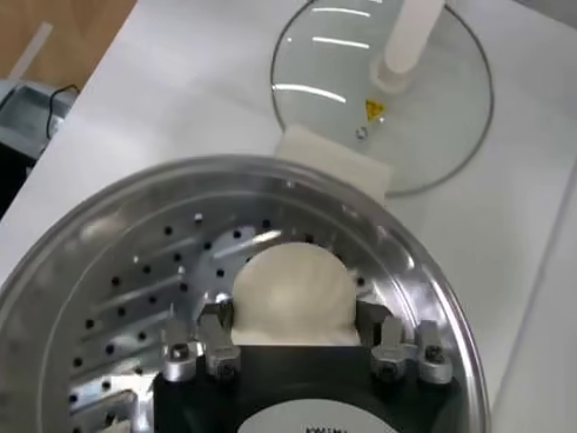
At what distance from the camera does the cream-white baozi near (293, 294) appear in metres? 0.218
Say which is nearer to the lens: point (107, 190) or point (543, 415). point (107, 190)
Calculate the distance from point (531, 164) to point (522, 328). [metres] 0.201
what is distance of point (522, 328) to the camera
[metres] 0.449
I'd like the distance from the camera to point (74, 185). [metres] 0.445
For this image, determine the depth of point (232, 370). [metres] 0.140
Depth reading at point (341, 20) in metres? 0.508
